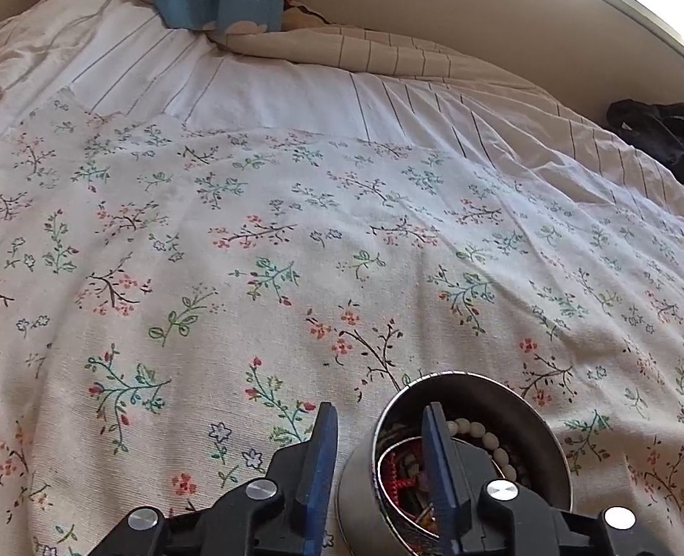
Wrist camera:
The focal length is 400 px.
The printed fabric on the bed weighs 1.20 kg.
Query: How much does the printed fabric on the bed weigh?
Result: The printed fabric weighs 1.20 kg.
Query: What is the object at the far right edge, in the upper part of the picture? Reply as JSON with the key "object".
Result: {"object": "dark, crumpled item that looks like cloth or a bag"}
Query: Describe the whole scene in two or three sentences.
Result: A gripper with two dark fingers is held over a bed covered in pale fabric printed with small flowers and sprigs. A round metal container holding beads and other small things sits by the fingers. Behind it are striped white bedding, a plain wall and a few items at the edges.
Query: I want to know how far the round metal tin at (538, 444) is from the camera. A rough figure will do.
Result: 16cm
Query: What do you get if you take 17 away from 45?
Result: Taking 17 away from 45 leaves 28.
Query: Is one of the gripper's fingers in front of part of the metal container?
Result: Yes, the right one is.
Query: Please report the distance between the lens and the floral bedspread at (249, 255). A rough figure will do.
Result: 25cm
